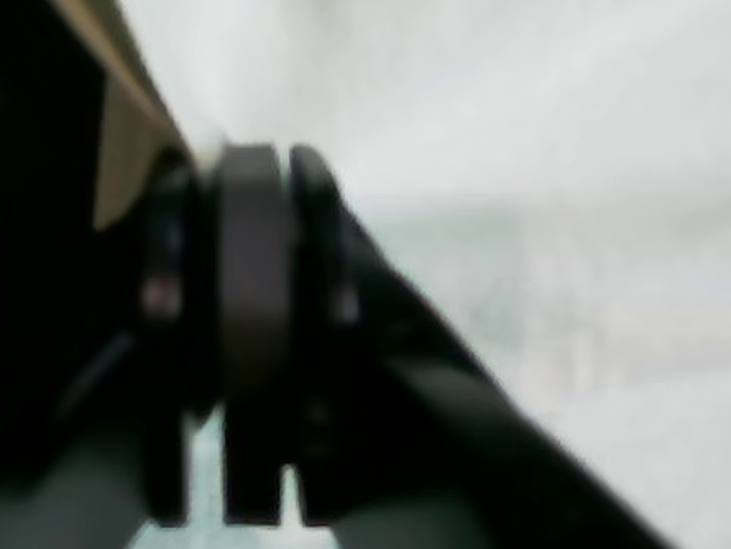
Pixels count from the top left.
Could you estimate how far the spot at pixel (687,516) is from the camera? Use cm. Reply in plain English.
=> From the look of it, the spot at pixel (687,516) is 16.8 centimeters from the camera.
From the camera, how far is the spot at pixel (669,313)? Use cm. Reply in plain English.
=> Relative to the camera, the spot at pixel (669,313) sits at a depth of 15.6 centimeters.
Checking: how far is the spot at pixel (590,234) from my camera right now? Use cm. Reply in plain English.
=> In camera coordinates, the spot at pixel (590,234) has a depth of 15.0 centimeters.
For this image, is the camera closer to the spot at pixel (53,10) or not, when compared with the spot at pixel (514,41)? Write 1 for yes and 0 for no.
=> 1
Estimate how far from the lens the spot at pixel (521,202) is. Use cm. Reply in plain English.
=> The camera sees the spot at pixel (521,202) at a depth of 14.6 centimeters.
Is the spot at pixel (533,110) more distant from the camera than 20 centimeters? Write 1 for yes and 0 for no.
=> 0
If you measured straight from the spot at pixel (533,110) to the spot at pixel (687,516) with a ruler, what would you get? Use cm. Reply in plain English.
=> The estimated distance from the spot at pixel (687,516) to the spot at pixel (533,110) is 7.8 centimeters.
